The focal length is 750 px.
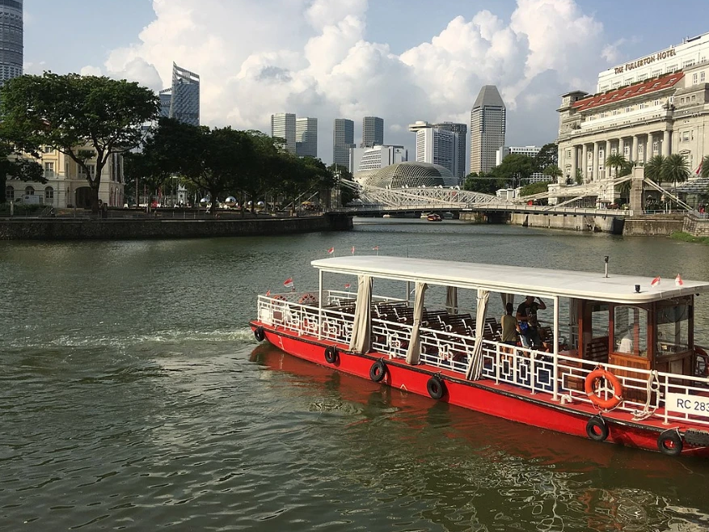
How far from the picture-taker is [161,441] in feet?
45.1

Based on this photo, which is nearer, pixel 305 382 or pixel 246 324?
pixel 305 382

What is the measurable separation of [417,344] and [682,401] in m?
5.70

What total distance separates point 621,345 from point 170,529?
812 cm

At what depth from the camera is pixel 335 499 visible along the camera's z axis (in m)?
11.4

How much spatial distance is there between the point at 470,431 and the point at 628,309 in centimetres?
365

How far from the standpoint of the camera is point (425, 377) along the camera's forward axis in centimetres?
1573

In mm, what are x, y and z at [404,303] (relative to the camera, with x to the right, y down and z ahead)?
(1342, 1007, 20109)

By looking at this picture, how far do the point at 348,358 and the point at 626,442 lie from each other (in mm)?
6974

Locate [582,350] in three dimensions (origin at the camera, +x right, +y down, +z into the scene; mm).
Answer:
(4128, 1530, 13605)

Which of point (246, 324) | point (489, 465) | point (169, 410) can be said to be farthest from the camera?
point (246, 324)

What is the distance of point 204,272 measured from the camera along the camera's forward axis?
1637 inches

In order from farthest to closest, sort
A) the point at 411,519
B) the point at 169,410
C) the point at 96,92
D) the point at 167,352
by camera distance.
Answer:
the point at 96,92
the point at 167,352
the point at 169,410
the point at 411,519

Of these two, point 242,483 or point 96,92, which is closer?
point 242,483

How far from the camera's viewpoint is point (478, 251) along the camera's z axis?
6201 cm

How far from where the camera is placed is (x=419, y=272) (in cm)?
1604

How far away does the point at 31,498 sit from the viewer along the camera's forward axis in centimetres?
1128

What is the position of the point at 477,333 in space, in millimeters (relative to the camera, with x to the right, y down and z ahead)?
(2391, 1314, 14623)

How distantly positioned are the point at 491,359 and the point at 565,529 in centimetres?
462

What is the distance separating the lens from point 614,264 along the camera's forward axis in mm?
49097

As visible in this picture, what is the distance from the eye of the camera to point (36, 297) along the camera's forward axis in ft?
101

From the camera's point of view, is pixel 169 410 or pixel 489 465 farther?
pixel 169 410

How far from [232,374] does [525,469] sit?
848 cm
